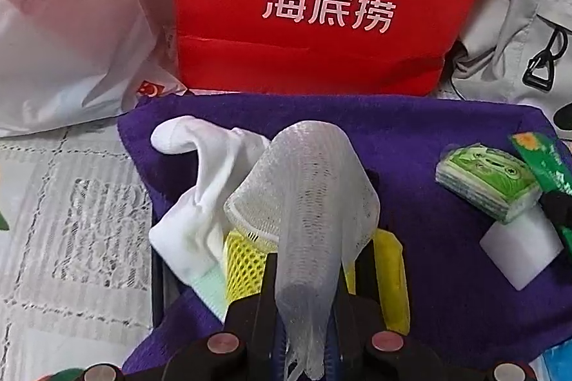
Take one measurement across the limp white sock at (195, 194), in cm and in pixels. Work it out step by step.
Real size ≈ 8.3 cm
Edges: (174, 275), (214, 125)
Size in the image = √((214 − 174)² + (275 − 125)²) = 155 px
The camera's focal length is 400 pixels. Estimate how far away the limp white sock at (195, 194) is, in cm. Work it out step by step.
Distance = focal length × real size ÷ size in the image = 400 × 8.3 ÷ 155 = 21.4 cm
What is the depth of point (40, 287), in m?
0.199
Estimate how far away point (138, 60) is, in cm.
28.3
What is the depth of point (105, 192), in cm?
25.0
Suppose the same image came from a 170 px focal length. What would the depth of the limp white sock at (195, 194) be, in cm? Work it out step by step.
Distance = focal length × real size ÷ size in the image = 170 × 8.3 ÷ 155 = 9.1 cm
